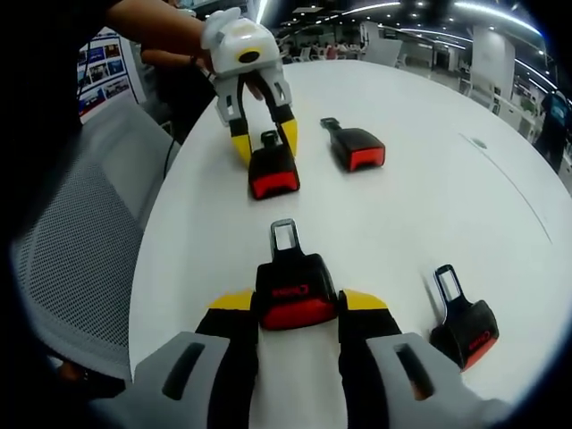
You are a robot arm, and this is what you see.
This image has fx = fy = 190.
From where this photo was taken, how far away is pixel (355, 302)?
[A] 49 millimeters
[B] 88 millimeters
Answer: [B]
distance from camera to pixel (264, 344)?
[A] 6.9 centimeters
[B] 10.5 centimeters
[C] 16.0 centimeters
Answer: [B]
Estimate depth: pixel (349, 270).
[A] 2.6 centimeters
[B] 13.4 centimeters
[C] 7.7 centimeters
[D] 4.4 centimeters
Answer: [B]
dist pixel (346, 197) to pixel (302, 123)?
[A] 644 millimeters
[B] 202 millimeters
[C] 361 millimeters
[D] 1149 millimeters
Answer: [B]
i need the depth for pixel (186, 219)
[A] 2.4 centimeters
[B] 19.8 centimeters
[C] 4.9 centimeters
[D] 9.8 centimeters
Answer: [B]
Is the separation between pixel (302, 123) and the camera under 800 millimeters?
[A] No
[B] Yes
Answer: [B]
